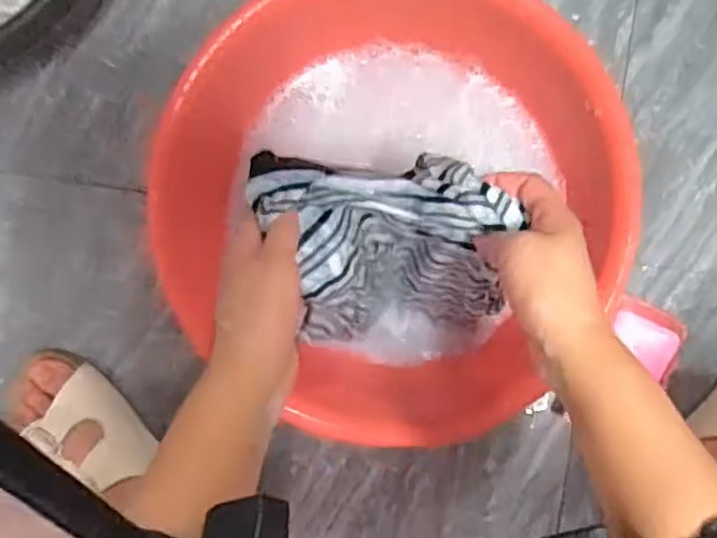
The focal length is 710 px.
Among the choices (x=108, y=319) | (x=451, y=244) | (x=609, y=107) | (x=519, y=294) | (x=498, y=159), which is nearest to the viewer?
(x=519, y=294)

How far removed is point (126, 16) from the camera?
67.9 centimetres

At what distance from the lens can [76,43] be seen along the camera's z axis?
684mm

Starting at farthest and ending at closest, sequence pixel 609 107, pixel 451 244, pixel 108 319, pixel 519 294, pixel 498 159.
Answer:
pixel 108 319 → pixel 498 159 → pixel 609 107 → pixel 451 244 → pixel 519 294

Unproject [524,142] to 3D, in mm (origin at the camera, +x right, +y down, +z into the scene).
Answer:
(144, -110, 612)

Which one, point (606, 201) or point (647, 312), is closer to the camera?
point (606, 201)

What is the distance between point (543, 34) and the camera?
0.537m

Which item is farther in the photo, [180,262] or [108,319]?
[108,319]

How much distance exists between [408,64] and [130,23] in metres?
0.266

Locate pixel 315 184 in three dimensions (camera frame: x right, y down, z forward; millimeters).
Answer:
(-27, -54, 456)

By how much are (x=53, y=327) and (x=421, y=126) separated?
0.395m

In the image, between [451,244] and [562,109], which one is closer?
[451,244]

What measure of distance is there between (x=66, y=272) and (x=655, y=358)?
0.557 m

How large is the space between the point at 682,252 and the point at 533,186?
30.8cm

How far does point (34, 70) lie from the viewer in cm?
68.8

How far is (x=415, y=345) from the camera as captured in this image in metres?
0.629

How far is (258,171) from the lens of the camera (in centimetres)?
42.8

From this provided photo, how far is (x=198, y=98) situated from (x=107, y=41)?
205mm

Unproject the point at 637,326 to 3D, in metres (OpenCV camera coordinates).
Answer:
(0.253, 0.052, 0.633)

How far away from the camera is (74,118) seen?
2.279ft

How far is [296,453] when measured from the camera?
0.661 m

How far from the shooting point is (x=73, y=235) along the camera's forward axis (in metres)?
0.699

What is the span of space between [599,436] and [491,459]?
1.098ft
